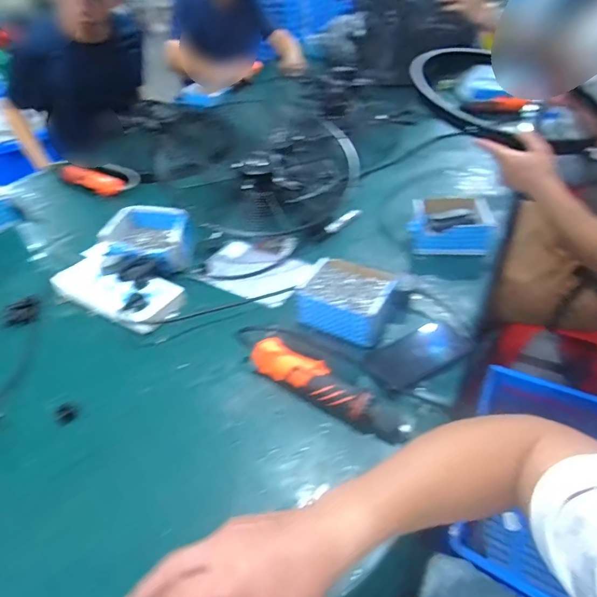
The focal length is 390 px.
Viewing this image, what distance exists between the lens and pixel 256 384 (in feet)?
2.00

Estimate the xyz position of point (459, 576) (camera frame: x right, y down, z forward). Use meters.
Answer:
(0.216, 0.373, 0.526)

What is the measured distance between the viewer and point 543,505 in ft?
0.93

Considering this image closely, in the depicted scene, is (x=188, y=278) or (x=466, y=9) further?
(x=466, y=9)

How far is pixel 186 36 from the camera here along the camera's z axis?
2123 mm

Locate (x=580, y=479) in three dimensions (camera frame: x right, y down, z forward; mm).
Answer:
(203, 130, 283)

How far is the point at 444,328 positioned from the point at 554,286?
0.54 metres

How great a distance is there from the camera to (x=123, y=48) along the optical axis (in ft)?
4.54

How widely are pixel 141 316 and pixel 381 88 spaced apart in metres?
1.28

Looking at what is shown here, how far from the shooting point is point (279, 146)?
1.09 meters

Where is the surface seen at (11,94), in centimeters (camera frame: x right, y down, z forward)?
(-103.6, -73.8, 141.8)

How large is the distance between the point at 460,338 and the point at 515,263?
0.66 meters

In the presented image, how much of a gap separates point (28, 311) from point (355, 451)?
0.66 metres

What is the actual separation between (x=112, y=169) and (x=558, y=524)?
46.44 inches

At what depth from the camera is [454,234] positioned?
31.07 inches

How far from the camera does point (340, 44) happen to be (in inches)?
80.23

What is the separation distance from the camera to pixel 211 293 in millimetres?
762

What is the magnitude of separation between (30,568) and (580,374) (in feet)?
6.14

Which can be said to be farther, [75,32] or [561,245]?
[75,32]

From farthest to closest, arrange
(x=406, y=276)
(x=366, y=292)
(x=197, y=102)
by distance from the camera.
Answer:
1. (x=197, y=102)
2. (x=406, y=276)
3. (x=366, y=292)

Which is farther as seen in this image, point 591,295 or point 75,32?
point 75,32

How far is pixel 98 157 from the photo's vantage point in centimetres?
140.3

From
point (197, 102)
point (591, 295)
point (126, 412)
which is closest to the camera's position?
point (126, 412)
